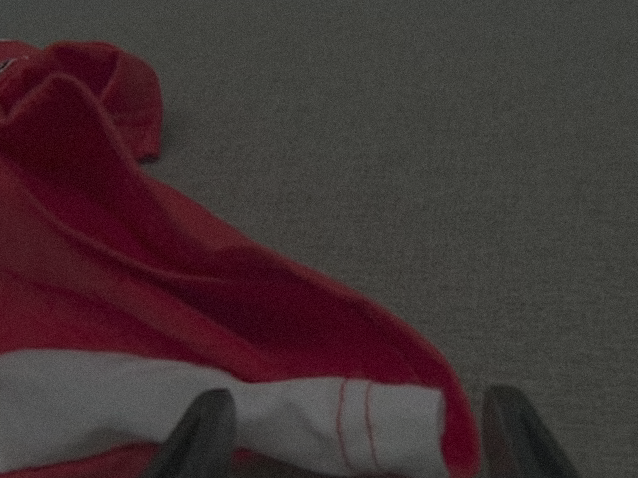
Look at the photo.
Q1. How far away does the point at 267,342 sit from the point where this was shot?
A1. 13.4 centimetres.

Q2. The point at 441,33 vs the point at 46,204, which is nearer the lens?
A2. The point at 46,204.

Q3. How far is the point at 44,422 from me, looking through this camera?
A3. 13.6 centimetres.

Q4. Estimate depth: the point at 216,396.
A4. 9.8 centimetres.

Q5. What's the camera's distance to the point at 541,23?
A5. 24.6 centimetres.

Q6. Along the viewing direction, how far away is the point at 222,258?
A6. 12.8 centimetres.

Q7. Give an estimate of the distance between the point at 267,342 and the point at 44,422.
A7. 5.4 centimetres.

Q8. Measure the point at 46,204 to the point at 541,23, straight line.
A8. 19.4 centimetres.

